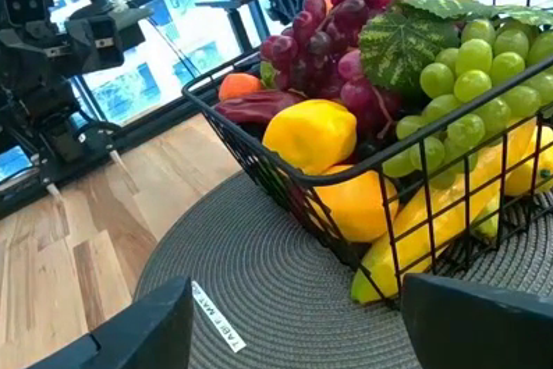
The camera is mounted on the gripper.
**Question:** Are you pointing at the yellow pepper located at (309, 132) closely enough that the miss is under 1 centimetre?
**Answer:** No.

